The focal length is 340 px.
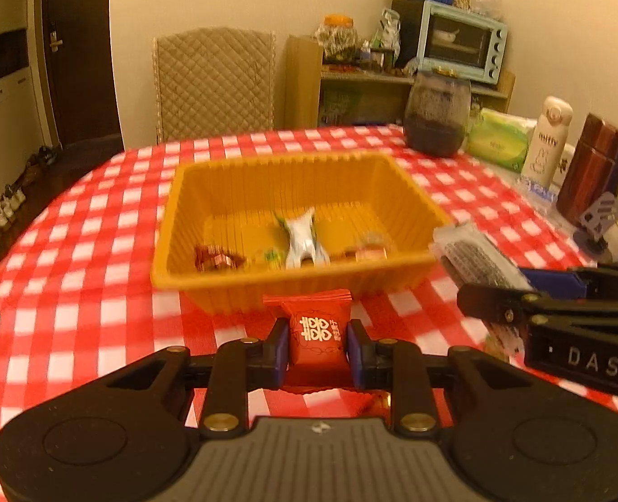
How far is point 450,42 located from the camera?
1079 millimetres

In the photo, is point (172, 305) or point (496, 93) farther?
point (496, 93)

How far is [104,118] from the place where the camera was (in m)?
2.45

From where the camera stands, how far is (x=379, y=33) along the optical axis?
1.20m

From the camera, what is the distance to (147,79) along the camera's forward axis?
1.13 meters

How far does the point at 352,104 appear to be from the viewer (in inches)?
56.36

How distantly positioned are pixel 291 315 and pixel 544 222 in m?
0.49

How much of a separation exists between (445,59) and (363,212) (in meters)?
1.10

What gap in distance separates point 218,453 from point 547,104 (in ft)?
2.21

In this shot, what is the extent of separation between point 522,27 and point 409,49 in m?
0.55

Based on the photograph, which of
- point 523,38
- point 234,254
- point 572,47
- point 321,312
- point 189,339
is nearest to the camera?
point 321,312

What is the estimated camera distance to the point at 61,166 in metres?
2.16

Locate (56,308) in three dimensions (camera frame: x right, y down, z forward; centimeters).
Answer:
(-26.1, 6.1, 27.1)

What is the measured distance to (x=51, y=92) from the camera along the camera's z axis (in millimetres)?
2106

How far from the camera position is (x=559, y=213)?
0.49m

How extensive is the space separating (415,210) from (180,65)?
3.286 ft

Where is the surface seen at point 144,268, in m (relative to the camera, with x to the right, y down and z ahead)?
(-0.176, 0.019, 0.329)

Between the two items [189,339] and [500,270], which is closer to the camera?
[500,270]

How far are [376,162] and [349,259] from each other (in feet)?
0.50

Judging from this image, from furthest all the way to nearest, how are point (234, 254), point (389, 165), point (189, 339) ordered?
point (389, 165) > point (234, 254) > point (189, 339)

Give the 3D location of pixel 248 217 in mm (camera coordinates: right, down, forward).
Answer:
(-75, -42, 415)

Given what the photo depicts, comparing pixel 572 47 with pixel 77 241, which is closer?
pixel 77 241

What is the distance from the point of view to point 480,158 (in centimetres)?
63.9
